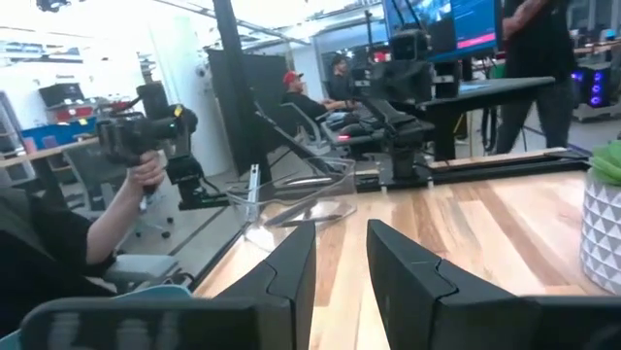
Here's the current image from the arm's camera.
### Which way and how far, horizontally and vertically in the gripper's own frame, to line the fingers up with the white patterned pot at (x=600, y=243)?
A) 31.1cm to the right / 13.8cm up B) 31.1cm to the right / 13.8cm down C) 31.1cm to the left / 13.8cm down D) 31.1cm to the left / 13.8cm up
B)

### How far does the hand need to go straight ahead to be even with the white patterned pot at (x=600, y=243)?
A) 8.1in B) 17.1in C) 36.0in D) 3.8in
A)

